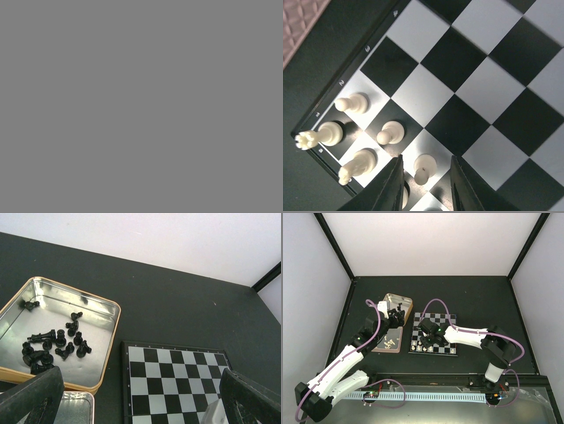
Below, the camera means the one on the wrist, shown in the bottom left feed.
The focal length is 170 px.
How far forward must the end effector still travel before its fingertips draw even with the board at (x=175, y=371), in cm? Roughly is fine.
~21 cm.
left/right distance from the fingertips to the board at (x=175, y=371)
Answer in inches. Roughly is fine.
Right 3 in.
